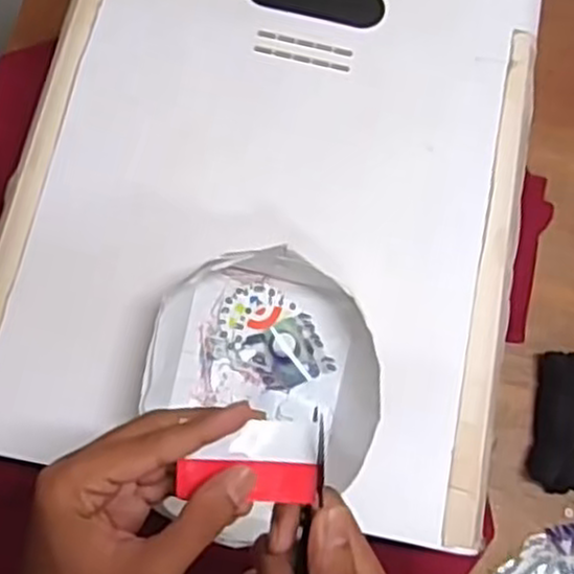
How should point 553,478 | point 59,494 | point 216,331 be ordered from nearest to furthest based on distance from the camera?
point 59,494 → point 216,331 → point 553,478

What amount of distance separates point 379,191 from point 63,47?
0.290 m

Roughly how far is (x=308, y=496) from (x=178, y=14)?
43.4 cm

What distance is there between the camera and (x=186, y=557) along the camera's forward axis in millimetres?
364

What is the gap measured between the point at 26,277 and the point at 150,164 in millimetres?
130

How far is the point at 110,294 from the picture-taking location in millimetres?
597

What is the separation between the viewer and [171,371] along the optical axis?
1.827 ft

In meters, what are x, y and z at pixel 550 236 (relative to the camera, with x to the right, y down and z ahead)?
(0.281, -0.055, 0.832)

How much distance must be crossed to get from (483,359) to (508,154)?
0.569 feet

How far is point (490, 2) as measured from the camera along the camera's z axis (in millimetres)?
673

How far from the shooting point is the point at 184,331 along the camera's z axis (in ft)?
1.863

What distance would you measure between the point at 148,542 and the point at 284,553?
0.072 metres

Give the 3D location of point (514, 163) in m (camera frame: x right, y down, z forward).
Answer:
(0.189, -0.104, 0.642)

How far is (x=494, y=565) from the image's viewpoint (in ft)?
2.413

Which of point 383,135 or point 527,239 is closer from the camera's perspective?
point 383,135

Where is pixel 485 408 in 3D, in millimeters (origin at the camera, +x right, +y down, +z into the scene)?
(150, 91, 600)

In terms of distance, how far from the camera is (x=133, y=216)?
607mm

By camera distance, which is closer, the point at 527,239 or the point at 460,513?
the point at 460,513

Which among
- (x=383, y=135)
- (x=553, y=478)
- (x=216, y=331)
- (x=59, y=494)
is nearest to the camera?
(x=59, y=494)

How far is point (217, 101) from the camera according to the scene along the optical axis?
2.060 feet

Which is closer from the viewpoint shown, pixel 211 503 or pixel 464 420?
pixel 211 503

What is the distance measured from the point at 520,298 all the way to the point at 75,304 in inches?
17.68

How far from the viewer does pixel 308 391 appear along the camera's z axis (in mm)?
571
